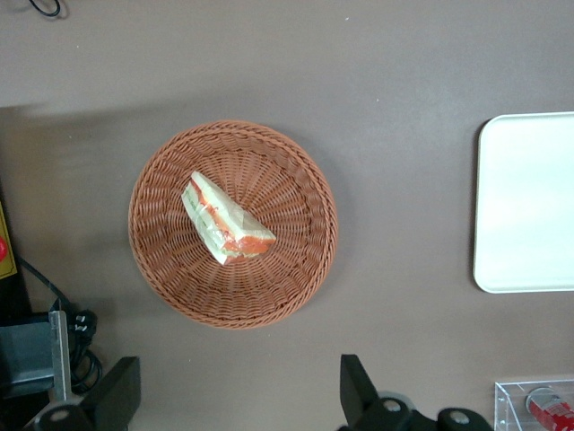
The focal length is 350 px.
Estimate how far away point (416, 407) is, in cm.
56.9
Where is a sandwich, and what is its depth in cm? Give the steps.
Pixel: (224, 218)
Opposite edges: (182, 193), (254, 255)
Span in pixels = √((254 - 182)² + (255 - 193)²) = 95 px
True span ≈ 14.3 cm
Distance = focal length × true span / span in pixels = 350 × 14.3 / 95 = 52.7 cm
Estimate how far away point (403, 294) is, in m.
0.549
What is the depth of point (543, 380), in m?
0.558
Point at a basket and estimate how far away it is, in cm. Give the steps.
Pixel: (295, 269)
Opposite edges: (128, 224), (336, 224)
Span in pixels = 336 - 128 = 208 px
True span ≈ 29.4 cm
Distance = focal length × true span / span in pixels = 350 × 29.4 / 208 = 49.5 cm
